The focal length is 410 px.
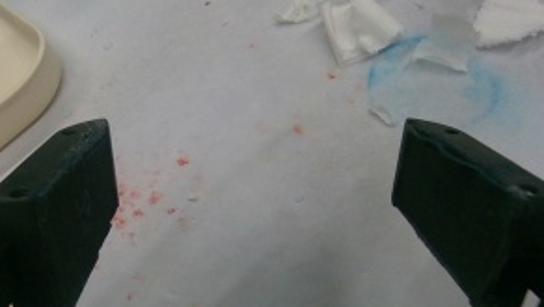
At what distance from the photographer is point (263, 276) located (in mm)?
127

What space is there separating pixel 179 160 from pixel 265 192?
3.8 centimetres

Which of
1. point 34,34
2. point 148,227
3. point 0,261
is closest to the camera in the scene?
point 0,261

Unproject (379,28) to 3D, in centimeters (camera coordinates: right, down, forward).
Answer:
(4.4, -5.1, 17.4)

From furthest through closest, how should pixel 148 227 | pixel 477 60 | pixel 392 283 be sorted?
1. pixel 477 60
2. pixel 148 227
3. pixel 392 283

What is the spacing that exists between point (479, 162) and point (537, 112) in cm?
8.1

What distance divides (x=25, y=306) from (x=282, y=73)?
13.1 cm

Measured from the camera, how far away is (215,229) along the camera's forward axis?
139 mm

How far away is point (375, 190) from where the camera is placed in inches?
5.46

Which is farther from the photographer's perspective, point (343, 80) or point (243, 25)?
point (243, 25)

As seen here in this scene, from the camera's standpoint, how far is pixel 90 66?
199mm

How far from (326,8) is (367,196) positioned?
0.302 feet

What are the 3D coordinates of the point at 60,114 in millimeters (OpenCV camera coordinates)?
(-100, -19, 183)

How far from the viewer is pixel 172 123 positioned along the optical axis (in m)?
0.169

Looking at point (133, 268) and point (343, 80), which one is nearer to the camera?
point (133, 268)

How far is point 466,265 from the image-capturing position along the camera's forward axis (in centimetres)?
8.5

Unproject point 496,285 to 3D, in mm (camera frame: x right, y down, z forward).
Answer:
(42, 25, 80)

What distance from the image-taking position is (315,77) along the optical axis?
0.171 metres

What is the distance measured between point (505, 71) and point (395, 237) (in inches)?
3.11

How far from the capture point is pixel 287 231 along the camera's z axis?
0.135m

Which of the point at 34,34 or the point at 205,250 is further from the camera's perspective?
the point at 34,34

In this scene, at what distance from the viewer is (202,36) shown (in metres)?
0.197

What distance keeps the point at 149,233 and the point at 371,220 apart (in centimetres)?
7.7
